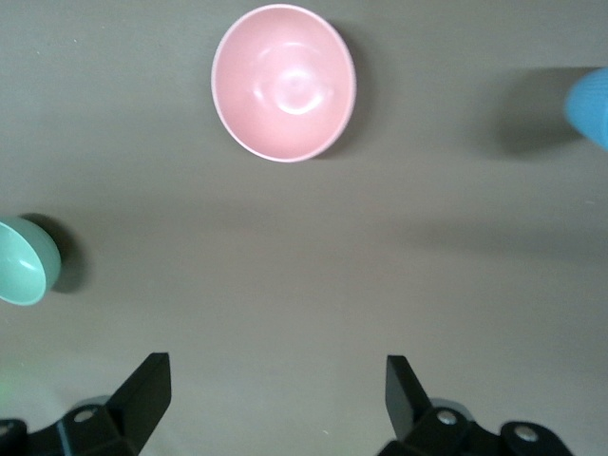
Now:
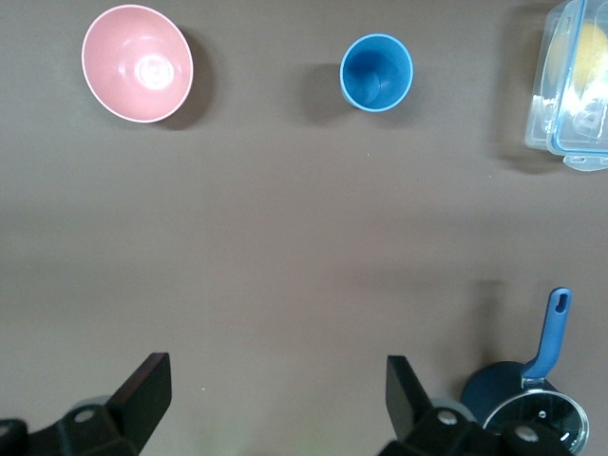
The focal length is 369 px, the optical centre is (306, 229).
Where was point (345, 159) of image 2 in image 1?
[550, 205]
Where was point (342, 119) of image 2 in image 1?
[557, 149]
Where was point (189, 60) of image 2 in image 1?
[348, 73]
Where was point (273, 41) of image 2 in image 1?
[467, 36]
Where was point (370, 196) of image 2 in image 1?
[579, 255]
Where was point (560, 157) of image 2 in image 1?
out of view
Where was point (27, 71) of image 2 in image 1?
[151, 89]
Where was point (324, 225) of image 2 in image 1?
[502, 286]
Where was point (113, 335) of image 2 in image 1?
[238, 367]
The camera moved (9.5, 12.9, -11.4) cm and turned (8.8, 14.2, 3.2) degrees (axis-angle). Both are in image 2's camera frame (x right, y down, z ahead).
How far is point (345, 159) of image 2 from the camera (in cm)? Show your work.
In image 1: (550, 205)
Lens distortion: small
Corrected for the turn = (550, 205) rotated by (-8.8, -14.2, -3.2) degrees = (435, 252)
Disparity in y = 252 - 159 = 93 px
Pixels from centre = 252 - 229 = 23 px
Depth = (focal length · move down - pixels from centre · move ahead) / disparity = (369 · 12.9 - 23 · (-11.4)) / 93 = (4760.1 - (-262.2)) / 93 = 5022.3 / 93 = 54.0 cm
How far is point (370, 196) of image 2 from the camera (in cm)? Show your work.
In image 1: (579, 255)
Lens distortion: small
Corrected for the turn = (579, 255) rotated by (-8.8, -14.2, -3.2) degrees = (463, 295)
Disparity in y = 295 - 196 = 99 px
Pixels from centre = 295 - 229 = 66 px
Depth = (focal length · move down - pixels from centre · move ahead) / disparity = (369 · 12.9 - 66 · (-11.4)) / 99 = (4760.1 - (-752.4)) / 99 = 5512.5 / 99 = 55.7 cm
